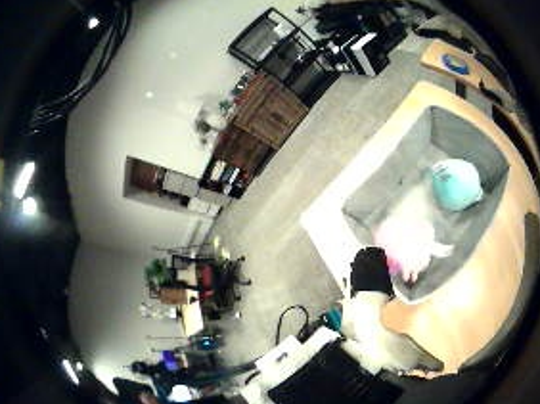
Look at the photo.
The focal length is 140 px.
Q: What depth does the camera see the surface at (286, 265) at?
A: 1.441m.
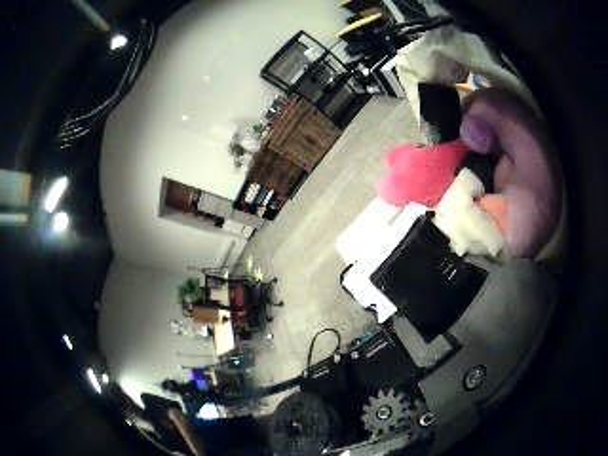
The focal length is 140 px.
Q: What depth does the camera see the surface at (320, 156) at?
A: 2.065m.
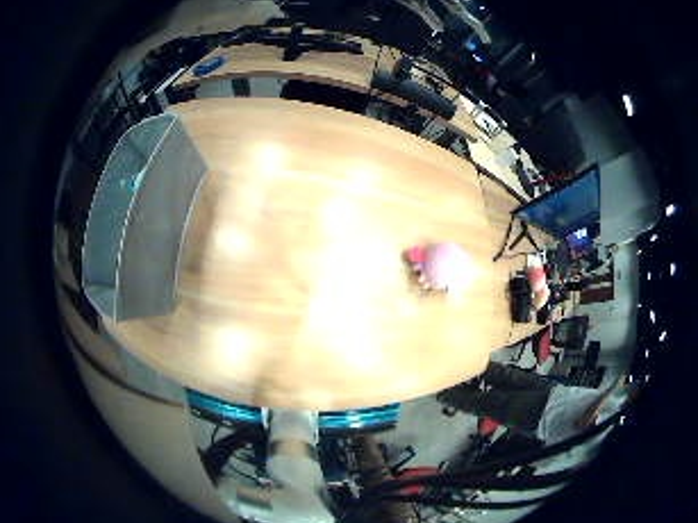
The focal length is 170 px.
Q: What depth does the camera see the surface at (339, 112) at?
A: 0.378m.
